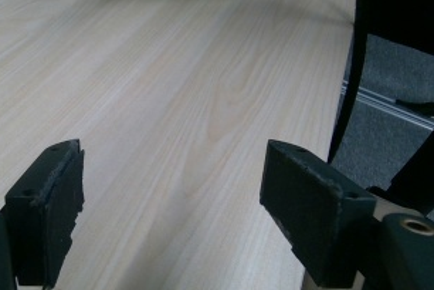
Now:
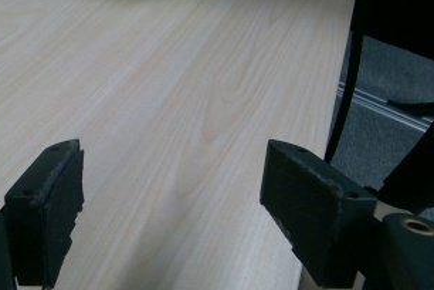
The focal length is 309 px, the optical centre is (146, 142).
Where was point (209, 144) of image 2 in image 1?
[214, 144]
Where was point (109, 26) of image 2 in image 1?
[116, 30]
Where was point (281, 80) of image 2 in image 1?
[285, 81]
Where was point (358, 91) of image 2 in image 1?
[365, 91]
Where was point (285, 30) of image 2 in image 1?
[289, 31]
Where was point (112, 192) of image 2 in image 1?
[121, 191]
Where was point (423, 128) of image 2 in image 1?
[432, 127]
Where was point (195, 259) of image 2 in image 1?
[201, 255]
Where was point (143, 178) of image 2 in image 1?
[151, 177]
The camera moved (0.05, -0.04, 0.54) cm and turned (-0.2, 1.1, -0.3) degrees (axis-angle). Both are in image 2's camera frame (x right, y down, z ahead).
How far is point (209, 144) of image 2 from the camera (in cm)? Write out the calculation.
Match in image 1: (214, 144)
Lens distortion: small
Without the rotation = (214, 144) rotated by (0.2, -1.1, 0.3) degrees = (208, 143)
Parallax in x = 208 - 209 = -1 px, too small to triangulate
Estimated depth: about 18.8 cm
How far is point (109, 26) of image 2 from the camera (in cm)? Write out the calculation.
Match in image 1: (116, 30)
Lens distortion: small
Without the rotation = (116, 30) rotated by (0.2, -1.1, 0.3) degrees = (111, 28)
Parallax in x = 111 - 109 = 2 px, too small to triangulate
Estimated depth: about 24.4 cm
